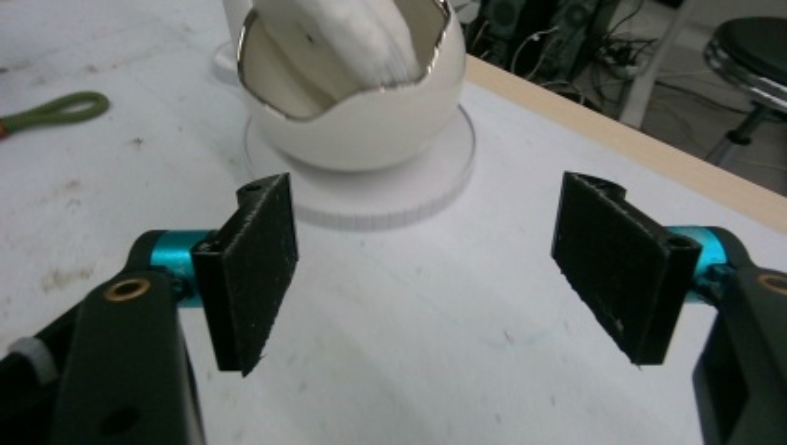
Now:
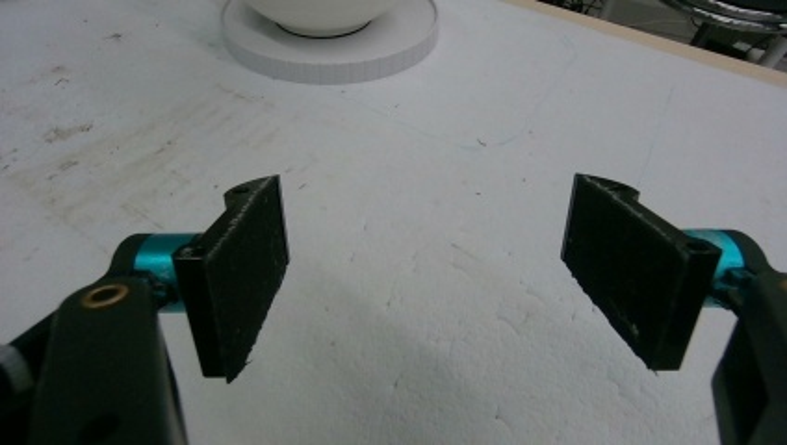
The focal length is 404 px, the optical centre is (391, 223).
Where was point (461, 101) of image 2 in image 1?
[491, 269]
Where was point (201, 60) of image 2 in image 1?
[218, 183]
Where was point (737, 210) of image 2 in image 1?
out of view
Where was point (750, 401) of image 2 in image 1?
on the gripper
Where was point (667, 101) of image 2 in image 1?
hidden
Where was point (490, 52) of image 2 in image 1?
[529, 197]
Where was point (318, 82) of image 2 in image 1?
[337, 229]
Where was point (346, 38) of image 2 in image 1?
[373, 176]
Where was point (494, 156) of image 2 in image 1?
[521, 360]
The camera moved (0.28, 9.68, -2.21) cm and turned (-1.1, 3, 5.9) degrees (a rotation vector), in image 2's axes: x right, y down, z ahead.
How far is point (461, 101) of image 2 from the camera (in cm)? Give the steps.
In image 1: (491, 269)
Lens distortion: small
Without the rotation = (491, 269) rotated by (1.1, -3, -5.9) degrees = (472, 251)
Disparity in y = 251 − 101 = 150 px
Pixels from centre = 251 − 223 = 28 px
Depth = (focal length × move down − pixels from centre × move ahead) / disparity = (404 × 9.68 − 28 × (-2.21)) / 150 = (3910.72 − (-61.88)) / 150 = 3972.6 / 150 = 26.5 cm
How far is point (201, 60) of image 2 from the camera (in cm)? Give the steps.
In image 1: (218, 183)
Lens distortion: small
Without the rotation = (218, 183) rotated by (1.1, -3, -5.9) degrees = (188, 194)
Disparity in y = 194 − 60 = 134 px
Pixels from centre = 194 − 223 = -29 px
Depth = (focal length × move down − pixels from centre × move ahead) / disparity = (404 × 9.68 − (-29) × (-2.21)) / 134 = (3910.72 − 64.09) / 134 = 3846.63 / 134 = 28.7 cm
